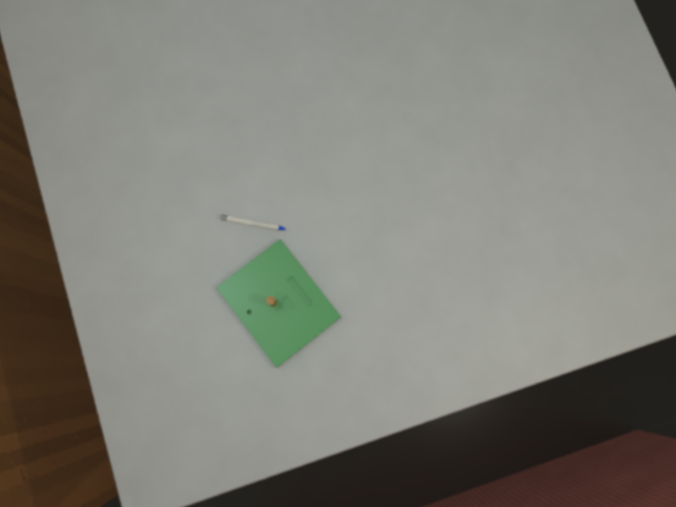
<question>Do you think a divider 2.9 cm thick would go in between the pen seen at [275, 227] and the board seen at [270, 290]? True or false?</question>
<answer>False</answer>
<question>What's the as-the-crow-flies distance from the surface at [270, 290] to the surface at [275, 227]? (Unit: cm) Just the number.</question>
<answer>9.5</answer>
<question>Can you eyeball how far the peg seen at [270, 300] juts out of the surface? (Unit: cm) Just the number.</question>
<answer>3.2</answer>
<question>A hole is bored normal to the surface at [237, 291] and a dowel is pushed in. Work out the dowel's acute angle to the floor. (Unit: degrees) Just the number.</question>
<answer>90</answer>
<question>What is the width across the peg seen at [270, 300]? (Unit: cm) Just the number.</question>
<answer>1.2</answer>
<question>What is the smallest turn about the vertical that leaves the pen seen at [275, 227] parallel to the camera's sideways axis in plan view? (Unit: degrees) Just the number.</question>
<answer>11</answer>
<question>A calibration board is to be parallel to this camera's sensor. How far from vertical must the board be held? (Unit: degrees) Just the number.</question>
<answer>80</answer>
